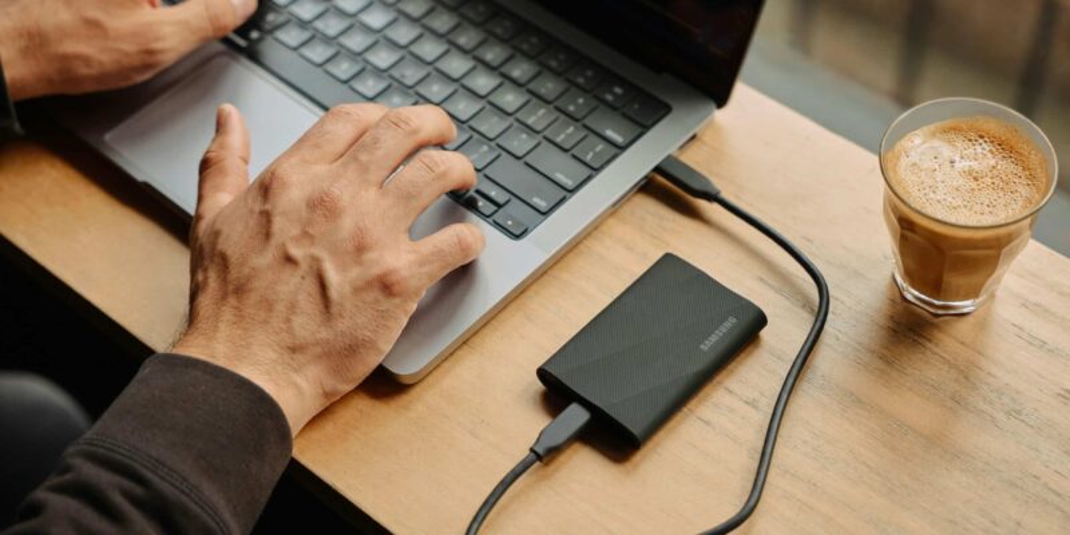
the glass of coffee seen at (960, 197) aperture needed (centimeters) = 6
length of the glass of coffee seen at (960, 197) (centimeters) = 9
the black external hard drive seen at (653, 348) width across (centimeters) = 5
